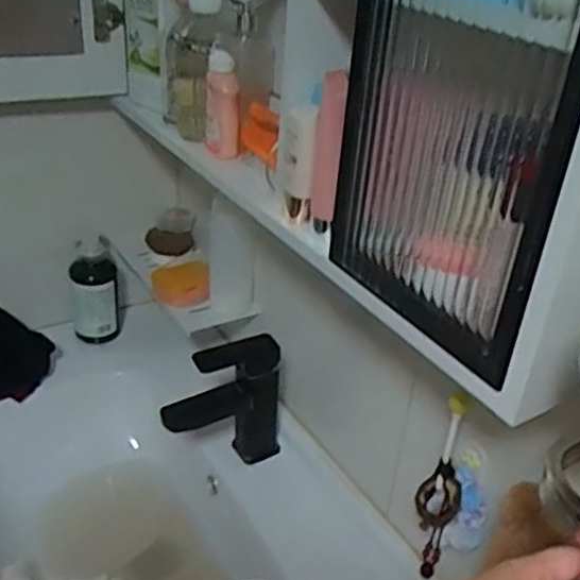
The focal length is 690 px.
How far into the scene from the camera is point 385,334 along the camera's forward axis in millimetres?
865

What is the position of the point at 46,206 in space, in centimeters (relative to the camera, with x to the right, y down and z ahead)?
(-36.8, -12.6, 105.0)

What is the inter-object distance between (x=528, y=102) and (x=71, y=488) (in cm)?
74.7

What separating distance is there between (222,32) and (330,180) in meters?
0.27

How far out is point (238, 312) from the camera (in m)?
0.96

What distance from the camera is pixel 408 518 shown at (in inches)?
32.59

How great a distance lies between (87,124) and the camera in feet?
3.14

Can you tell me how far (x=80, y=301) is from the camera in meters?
1.04

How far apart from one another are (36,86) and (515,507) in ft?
2.35

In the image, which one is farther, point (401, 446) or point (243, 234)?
point (243, 234)

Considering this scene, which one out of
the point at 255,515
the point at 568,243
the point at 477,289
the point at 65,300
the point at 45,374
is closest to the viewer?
the point at 568,243

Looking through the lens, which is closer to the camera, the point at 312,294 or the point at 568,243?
the point at 568,243

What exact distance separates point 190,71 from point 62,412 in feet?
1.62

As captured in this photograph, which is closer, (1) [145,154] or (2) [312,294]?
(2) [312,294]

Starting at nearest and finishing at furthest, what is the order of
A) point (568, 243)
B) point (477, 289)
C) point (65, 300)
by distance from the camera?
point (568, 243)
point (477, 289)
point (65, 300)

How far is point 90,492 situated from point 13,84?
0.53m

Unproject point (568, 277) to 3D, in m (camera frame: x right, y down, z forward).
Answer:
(0.168, -0.007, 0.414)

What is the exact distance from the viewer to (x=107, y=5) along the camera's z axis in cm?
88.1

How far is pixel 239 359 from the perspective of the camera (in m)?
0.83

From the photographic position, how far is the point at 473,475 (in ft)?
2.16

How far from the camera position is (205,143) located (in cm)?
80.0

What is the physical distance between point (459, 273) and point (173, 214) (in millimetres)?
676

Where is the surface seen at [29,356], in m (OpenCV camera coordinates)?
(-0.367, 0.094, 0.978)
